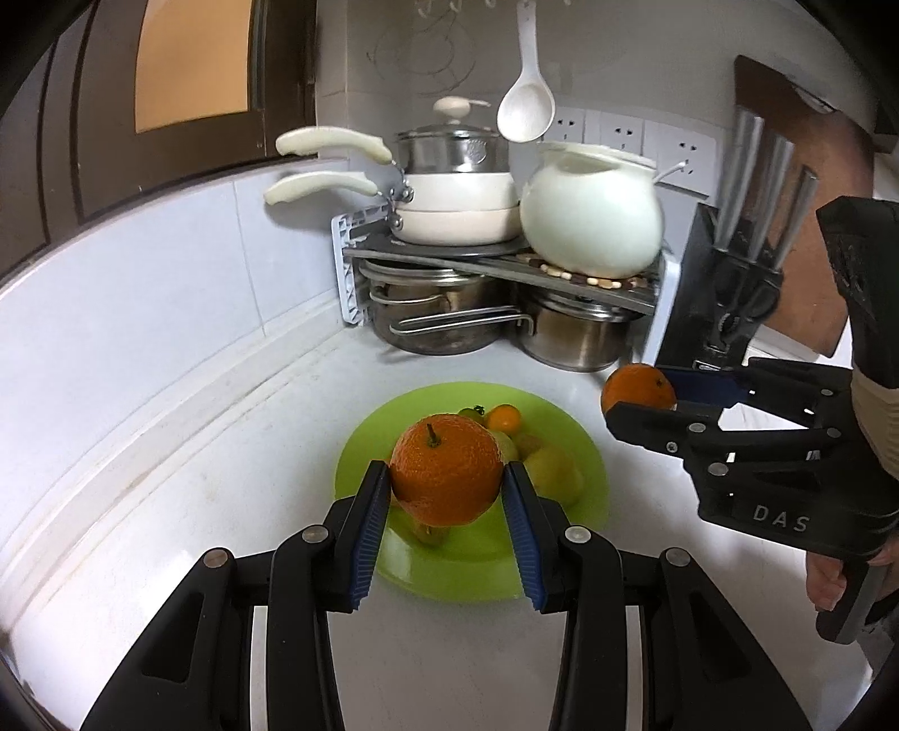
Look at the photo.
3D dist the green plate located at (472, 567) to the round orange fruit located at (448, 460)	0.14 m.
nearer to lens (the green plate located at (472, 567) / the round orange fruit located at (448, 460))	The round orange fruit.
the round orange fruit located at (448, 460) physical width	0.04 m.
